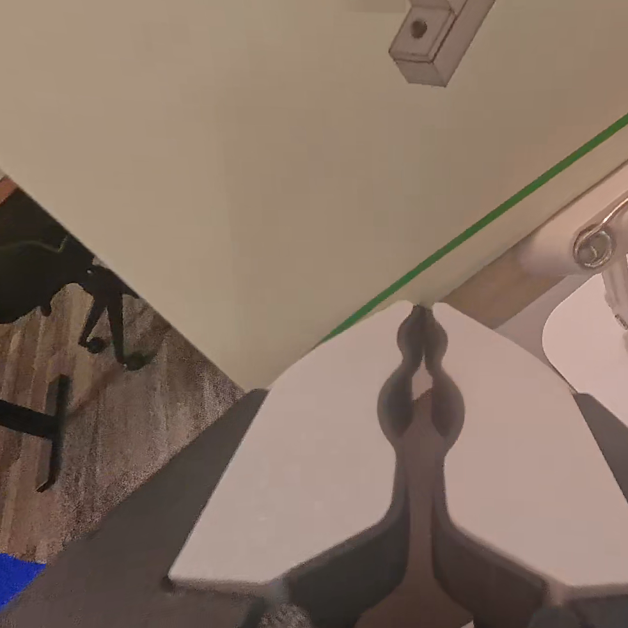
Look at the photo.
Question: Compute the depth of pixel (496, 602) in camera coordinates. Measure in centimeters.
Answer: 6.3 centimeters

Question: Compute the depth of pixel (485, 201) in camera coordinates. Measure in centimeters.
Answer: 11.4 centimeters

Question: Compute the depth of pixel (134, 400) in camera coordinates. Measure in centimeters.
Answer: 208.2 centimeters

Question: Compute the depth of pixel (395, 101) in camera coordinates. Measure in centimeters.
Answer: 11.0 centimeters

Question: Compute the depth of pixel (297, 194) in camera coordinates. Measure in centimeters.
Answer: 12.1 centimeters

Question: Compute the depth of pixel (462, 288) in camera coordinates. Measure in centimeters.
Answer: 12.8 centimeters

